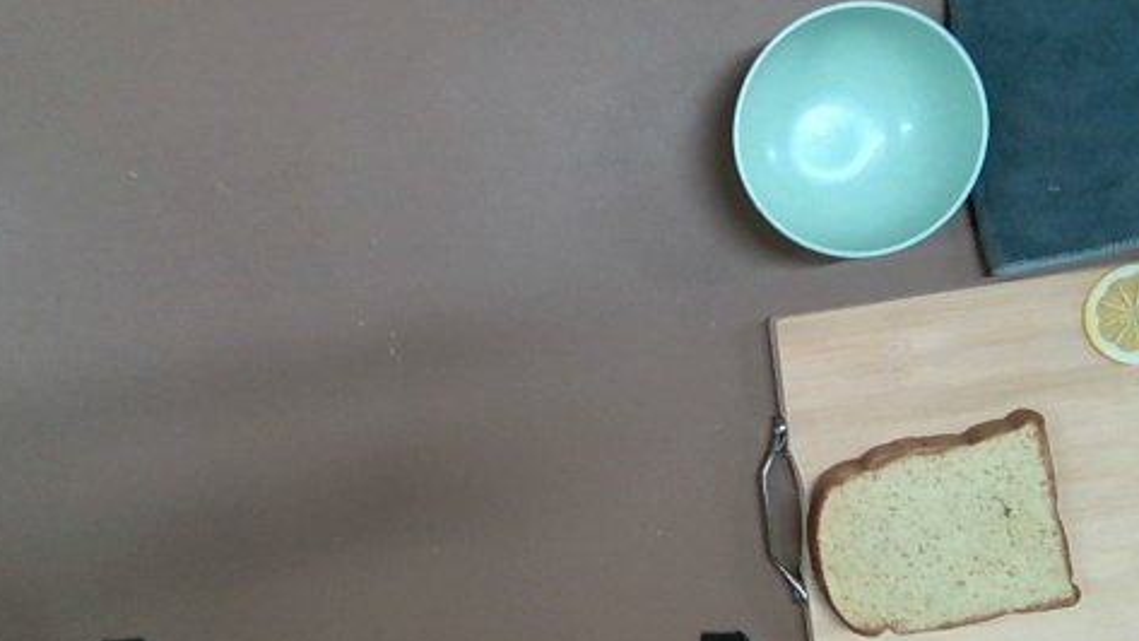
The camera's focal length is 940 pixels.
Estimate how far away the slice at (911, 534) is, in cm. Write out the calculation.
Actual span ~ 13.8 cm
Endpoints: (813, 555), (1056, 505)
Apparent span = sqrt((1056 - 813)**2 + (555 - 505)**2) = 248 px
Depth = focal length * actual span / apparent span = 940 * 13.8 / 248 = 52.3 cm
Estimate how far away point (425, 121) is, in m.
0.546
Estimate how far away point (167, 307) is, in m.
0.563
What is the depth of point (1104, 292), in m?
0.529
